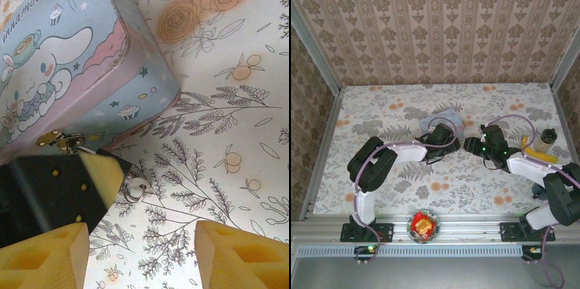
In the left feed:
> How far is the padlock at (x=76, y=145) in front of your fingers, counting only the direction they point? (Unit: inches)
3.0 in in the pointing direction.
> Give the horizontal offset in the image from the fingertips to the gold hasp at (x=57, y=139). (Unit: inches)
2.2 in to the left, roughly.
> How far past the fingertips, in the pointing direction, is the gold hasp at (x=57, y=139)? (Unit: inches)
3.0 in ahead.
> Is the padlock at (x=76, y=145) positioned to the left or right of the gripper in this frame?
Confirmed: left.
